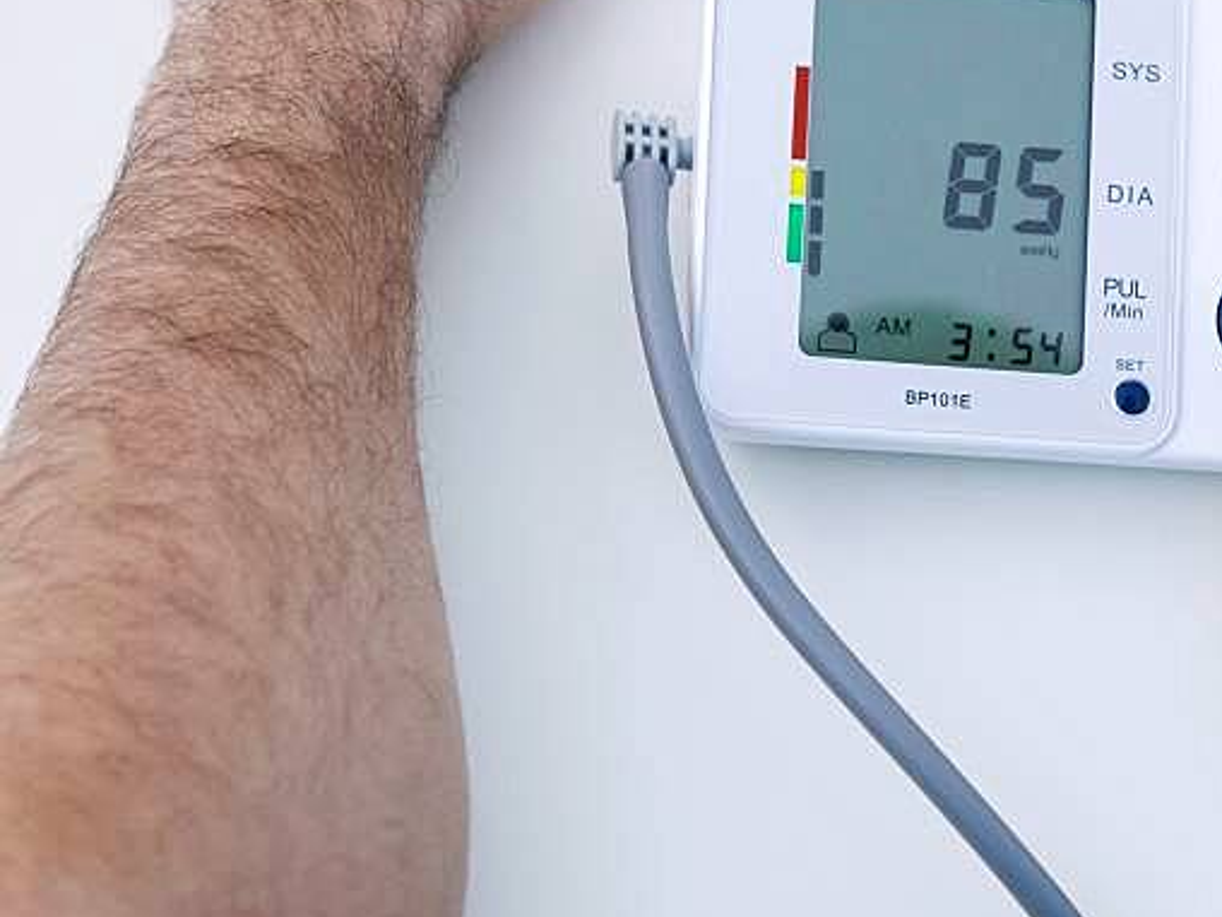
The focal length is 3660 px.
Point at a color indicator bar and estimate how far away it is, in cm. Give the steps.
Position in the image: (799, 174)
Opposite edges: (799, 66), (799, 263)
Apparent size = 263 - 66 = 197 px
Real size ≈ 4.1 cm
Distance = focal length · real size / apparent size = 3660 · 4.1 / 197 = 76.2 cm
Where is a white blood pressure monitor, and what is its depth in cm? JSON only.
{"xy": [1025, 184], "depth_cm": 77.2}
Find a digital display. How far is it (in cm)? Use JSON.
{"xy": [948, 174], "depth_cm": 77.0}
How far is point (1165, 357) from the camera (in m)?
0.77
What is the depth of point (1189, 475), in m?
0.77
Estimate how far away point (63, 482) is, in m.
0.70
